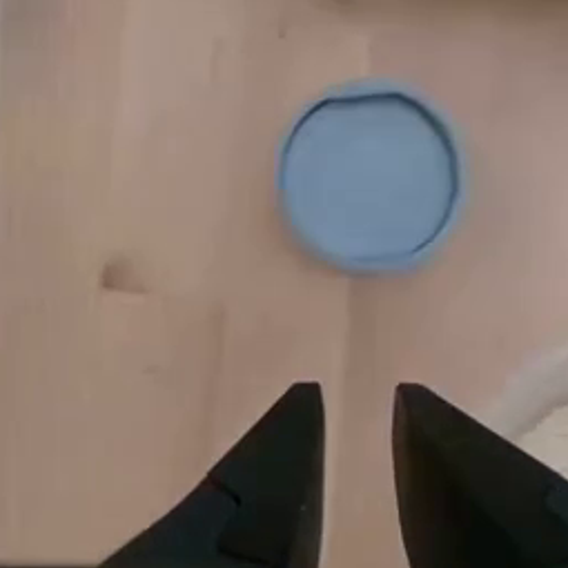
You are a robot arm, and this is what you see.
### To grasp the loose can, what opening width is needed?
about 6.2 cm

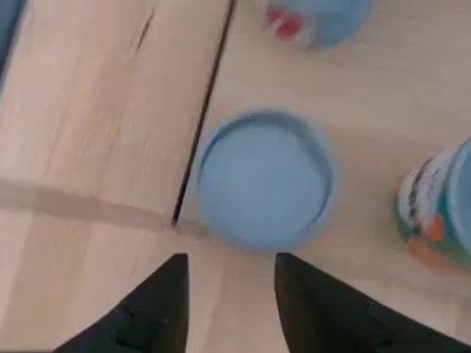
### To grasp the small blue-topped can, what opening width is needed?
about 5.7 cm

